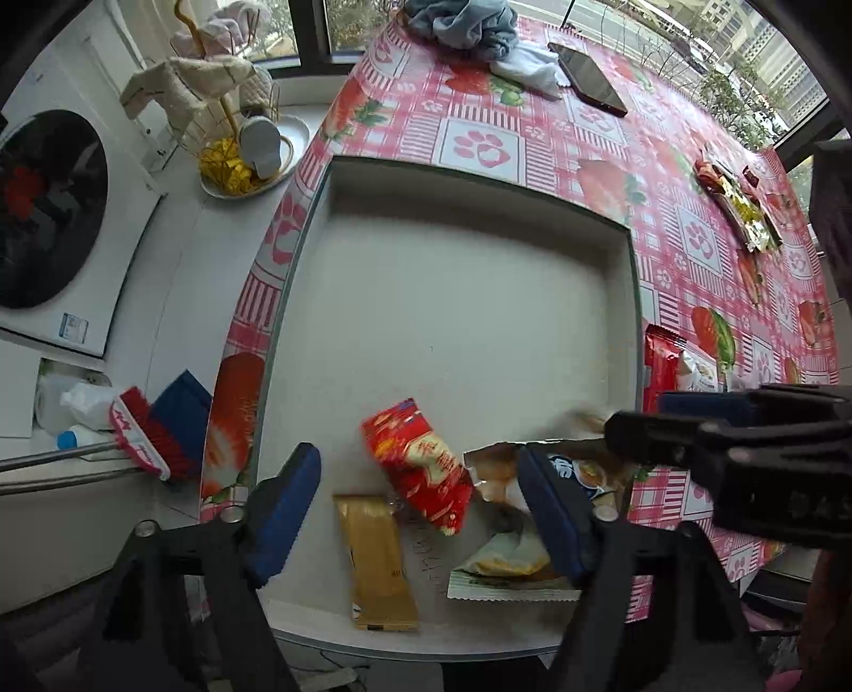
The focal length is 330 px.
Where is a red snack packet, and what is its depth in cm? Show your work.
Pixel: (418, 462)
Edges: (395, 488), (448, 448)
Size in the image = √((448 - 395)² + (488 - 448)²) = 66 px
Physical size ≈ 3.2 cm
Distance = focal length × physical size / size in the image = 330 × 3.2 / 66 = 16.0 cm
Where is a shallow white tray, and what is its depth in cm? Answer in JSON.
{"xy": [489, 301], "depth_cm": 20.0}
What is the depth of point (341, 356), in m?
0.187
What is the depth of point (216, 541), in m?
0.060
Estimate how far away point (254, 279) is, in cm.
16.5
